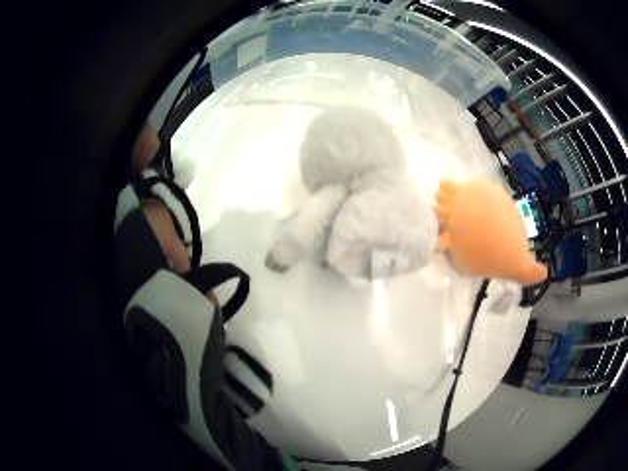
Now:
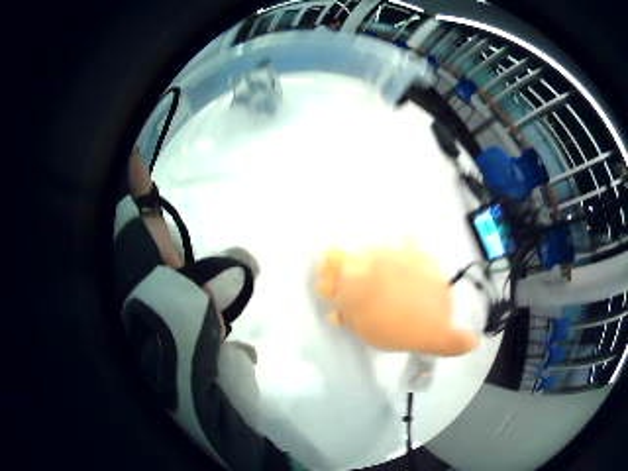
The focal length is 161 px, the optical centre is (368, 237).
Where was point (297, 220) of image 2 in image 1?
[406, 166]
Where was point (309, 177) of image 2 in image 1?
[407, 138]
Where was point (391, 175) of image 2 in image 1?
[458, 153]
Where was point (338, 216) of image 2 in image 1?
[433, 172]
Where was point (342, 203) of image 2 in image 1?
[433, 163]
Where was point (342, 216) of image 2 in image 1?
[435, 173]
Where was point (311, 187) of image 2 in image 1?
[410, 145]
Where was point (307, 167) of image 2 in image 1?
[404, 131]
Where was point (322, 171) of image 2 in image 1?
[415, 137]
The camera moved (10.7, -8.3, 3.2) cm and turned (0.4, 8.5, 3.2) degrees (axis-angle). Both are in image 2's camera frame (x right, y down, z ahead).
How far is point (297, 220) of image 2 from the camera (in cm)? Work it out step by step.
Match in image 1: (406, 166)
Lens distortion: too large to triangulate
Depth ≈ 18.9 cm
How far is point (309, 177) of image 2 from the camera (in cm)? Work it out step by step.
Match in image 1: (407, 138)
Lens distortion: too large to triangulate
Depth ≈ 21.0 cm
